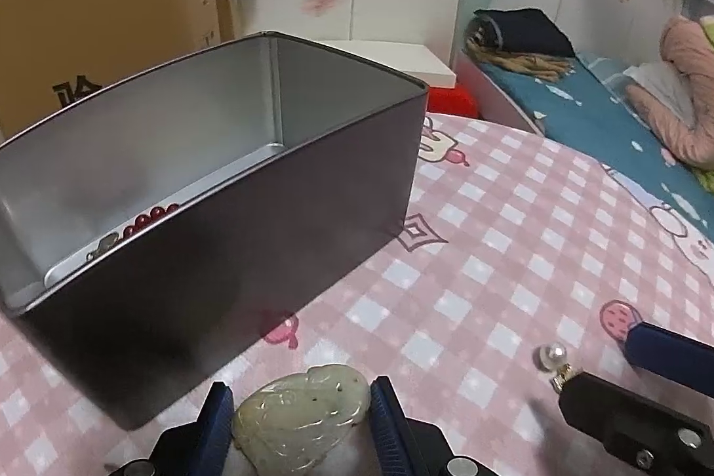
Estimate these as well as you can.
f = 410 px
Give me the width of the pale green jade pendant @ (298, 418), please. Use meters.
Around 0.028 meters across.
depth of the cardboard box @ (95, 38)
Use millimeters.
Roughly 529 millimeters from the viewpoint.
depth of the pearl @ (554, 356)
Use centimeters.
The depth is 12.7 centimeters.
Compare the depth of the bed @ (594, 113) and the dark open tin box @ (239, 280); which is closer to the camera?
It's the dark open tin box.
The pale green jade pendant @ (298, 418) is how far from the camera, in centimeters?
I'd estimate 11.5 centimeters.
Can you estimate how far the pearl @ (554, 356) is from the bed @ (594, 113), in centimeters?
Close to 124.9 centimeters.
